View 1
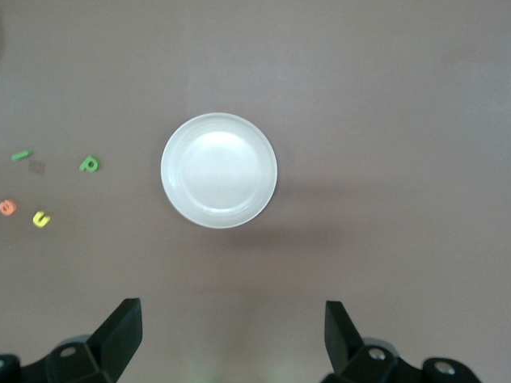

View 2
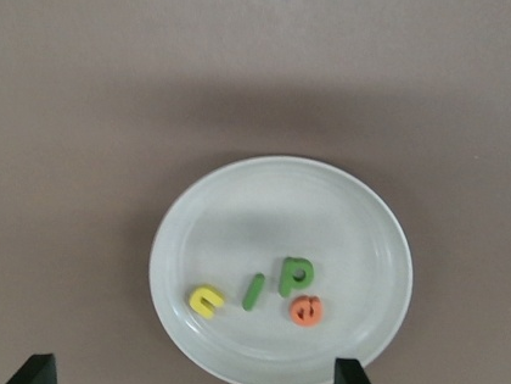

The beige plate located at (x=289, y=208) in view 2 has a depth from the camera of 14.4 inches.
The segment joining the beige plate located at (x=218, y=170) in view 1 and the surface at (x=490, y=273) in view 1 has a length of 21.4 inches.
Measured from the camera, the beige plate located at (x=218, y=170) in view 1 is 21.9 inches away.
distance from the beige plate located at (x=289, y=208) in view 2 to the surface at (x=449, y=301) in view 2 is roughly 6.0 inches
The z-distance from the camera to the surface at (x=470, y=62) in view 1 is 20.2 inches.
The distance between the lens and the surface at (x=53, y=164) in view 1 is 22.2 inches.
